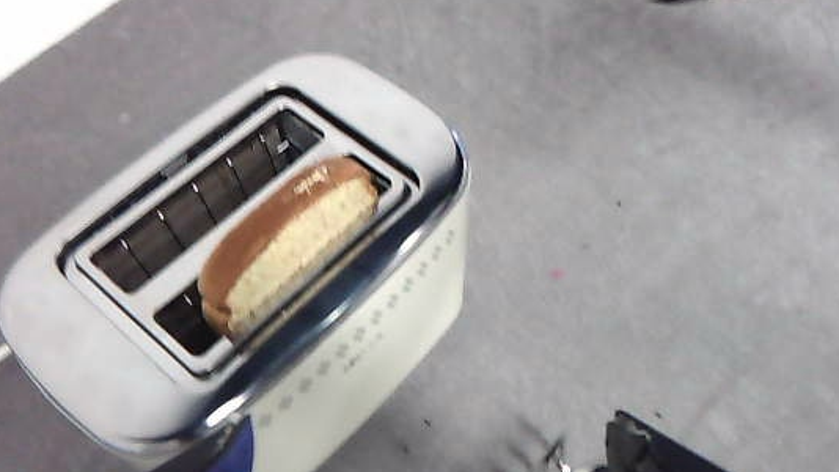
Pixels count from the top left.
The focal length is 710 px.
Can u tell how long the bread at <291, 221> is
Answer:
Around 10.6 centimetres long.
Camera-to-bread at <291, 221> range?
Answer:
Maybe 33.5 centimetres.
